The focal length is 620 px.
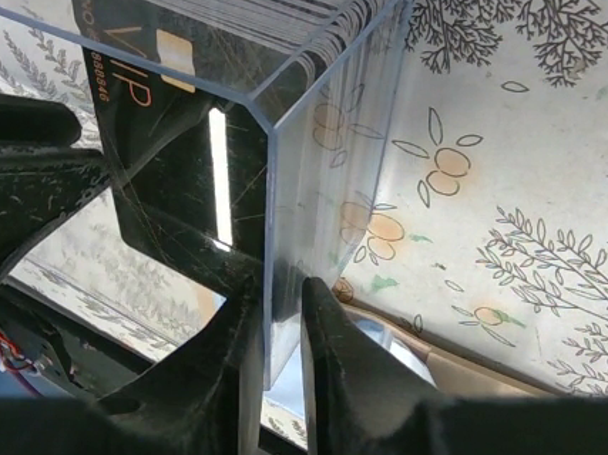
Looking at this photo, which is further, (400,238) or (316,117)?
(400,238)

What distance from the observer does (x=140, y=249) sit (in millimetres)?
170

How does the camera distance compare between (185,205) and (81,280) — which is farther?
(81,280)

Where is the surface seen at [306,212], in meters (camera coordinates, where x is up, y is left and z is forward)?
(0.003, 0.000, 0.131)

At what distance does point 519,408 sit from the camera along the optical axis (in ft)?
0.112

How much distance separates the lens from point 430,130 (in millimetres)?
157

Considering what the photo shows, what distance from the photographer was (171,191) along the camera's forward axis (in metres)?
0.144

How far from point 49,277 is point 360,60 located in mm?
304

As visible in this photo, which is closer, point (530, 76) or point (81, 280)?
point (530, 76)

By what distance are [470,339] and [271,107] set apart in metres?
0.134

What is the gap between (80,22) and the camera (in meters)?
0.122

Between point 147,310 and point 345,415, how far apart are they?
26.7 centimetres

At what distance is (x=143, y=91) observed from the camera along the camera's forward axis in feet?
0.411

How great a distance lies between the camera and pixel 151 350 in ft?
1.182

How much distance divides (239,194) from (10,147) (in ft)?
0.168

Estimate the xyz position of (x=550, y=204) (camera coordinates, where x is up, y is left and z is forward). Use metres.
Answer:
(0.006, -0.061, 0.155)

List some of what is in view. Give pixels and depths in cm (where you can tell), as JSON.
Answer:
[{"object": "cards", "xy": [177, 147], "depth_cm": 13.2}, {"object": "clear case", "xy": [336, 189]}]

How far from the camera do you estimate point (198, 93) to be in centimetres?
11.7
